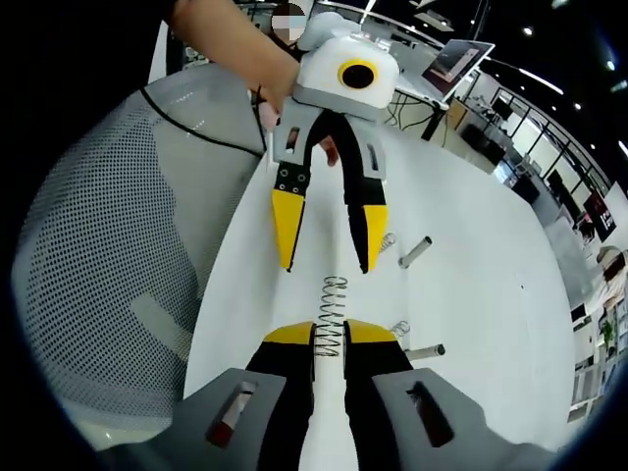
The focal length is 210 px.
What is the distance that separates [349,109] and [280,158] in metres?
0.071

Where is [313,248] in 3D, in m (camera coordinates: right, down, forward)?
(-0.010, 0.019, 0.239)

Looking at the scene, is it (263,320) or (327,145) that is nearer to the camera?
(263,320)

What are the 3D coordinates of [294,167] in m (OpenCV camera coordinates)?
(-0.018, -0.043, 0.132)

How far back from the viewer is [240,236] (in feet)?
0.738

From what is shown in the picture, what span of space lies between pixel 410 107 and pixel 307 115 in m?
0.916

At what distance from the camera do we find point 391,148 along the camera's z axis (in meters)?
0.452

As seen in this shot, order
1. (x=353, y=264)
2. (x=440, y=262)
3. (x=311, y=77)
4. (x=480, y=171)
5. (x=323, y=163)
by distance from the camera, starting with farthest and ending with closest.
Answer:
1. (x=480, y=171)
2. (x=323, y=163)
3. (x=440, y=262)
4. (x=353, y=264)
5. (x=311, y=77)

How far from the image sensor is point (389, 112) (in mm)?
813

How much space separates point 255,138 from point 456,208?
16.53 inches

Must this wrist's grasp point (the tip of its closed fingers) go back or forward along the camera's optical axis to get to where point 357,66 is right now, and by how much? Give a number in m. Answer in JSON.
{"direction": "back", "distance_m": 0.022}

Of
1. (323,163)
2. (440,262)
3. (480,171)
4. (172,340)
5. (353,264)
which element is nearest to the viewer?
(172,340)

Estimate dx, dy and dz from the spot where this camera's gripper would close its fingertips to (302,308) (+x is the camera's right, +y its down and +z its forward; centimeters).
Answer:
(-2.4, 1.4, 6.9)

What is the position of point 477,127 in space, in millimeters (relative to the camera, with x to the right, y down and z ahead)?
(3481, -2361, 3255)

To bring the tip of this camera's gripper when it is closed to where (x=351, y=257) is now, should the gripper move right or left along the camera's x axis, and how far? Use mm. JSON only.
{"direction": "right", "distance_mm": 31}

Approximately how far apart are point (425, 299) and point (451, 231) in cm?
16.8

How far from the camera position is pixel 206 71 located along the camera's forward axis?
0.173 metres

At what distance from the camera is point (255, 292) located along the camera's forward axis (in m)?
0.192

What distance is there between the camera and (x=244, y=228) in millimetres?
232

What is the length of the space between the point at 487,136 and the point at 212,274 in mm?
5308

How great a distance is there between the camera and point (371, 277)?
0.770ft

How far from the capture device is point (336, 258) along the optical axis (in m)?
0.238

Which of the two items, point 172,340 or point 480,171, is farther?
point 480,171

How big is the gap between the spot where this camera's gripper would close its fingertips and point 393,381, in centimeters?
7.8

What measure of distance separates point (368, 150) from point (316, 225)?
0.422ft

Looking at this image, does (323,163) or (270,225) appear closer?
(270,225)

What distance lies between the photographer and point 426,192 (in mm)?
377
